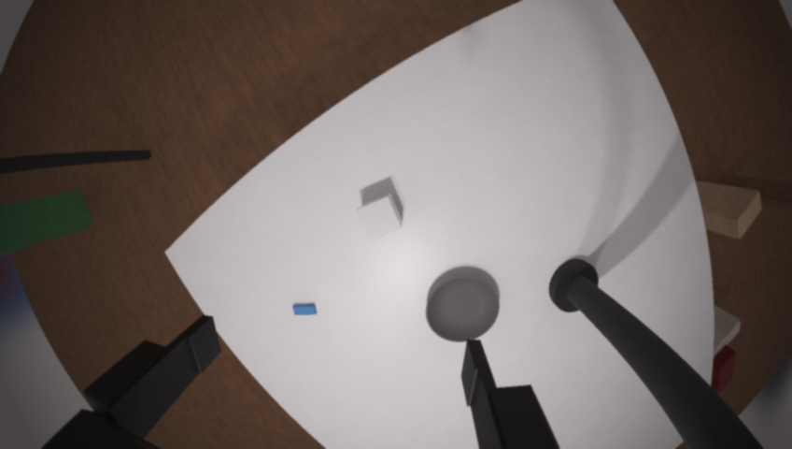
(1) Tell me the sideways distance I'd have to cover to line up with the bowl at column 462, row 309. [millimeters]
Solution: right: 118 mm
(2) Quick sanity check: is the spot at column 303, row 144 closer than 200 mm to the end effector tips?
Solution: no
(3) Shift the hand to face the spot at column 407, row 177: how much over and up or down? [millimeters]
Solution: right: 29 mm, up: 47 mm
(4) What lateral correction lines the TCP up with the block seen at column 304, row 310? [millimeters]
Solution: left: 136 mm
(5) Measure the gap from the fingertips to the cube seen at column 380, row 217. [millimeters]
Solution: 291 mm
(6) What's the depth to the block seen at column 304, row 310? [millimeters]
Solution: 476 mm
(7) Quick one: fingertip distance to the spot at column 342, row 256? [millimeters]
Solution: 350 mm
